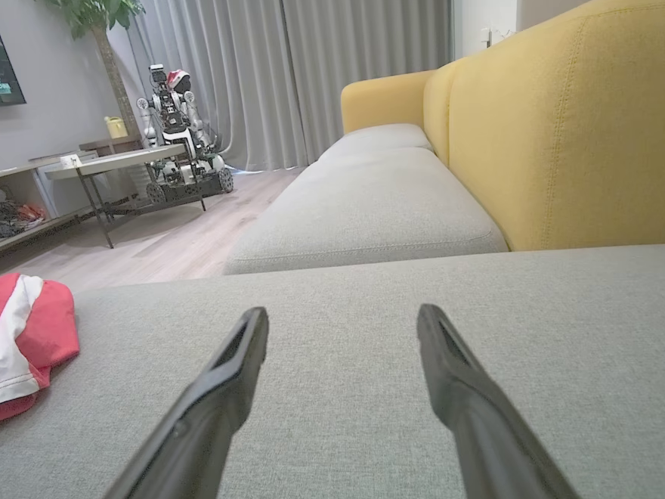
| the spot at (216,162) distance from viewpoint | 2.8 meters |
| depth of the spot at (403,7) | 2.9 meters |
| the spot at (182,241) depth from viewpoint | 1.9 meters |
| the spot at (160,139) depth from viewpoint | 2.6 meters |
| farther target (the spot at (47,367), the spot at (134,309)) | The spot at (134,309) |
